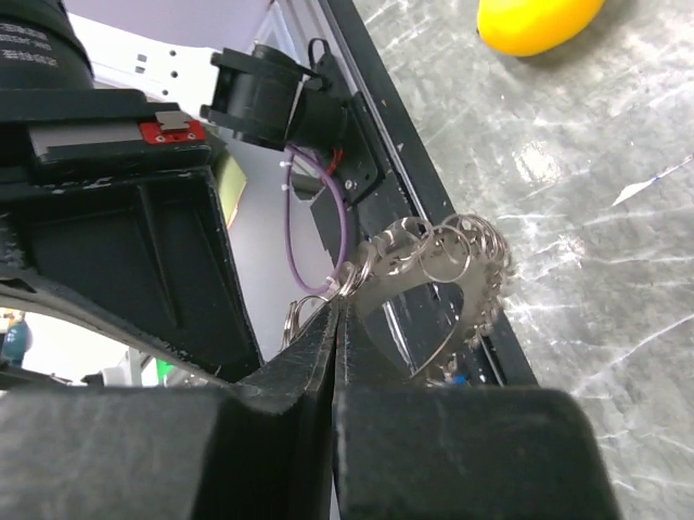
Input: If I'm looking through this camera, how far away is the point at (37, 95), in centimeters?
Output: 11.5 cm.
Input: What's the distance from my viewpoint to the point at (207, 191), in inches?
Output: 6.0 in.
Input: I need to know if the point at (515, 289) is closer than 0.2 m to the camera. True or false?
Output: False.
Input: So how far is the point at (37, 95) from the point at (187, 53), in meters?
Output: 0.295 m.
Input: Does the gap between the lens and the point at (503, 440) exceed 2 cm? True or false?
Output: True.
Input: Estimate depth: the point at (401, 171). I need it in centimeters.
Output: 42.1 cm.
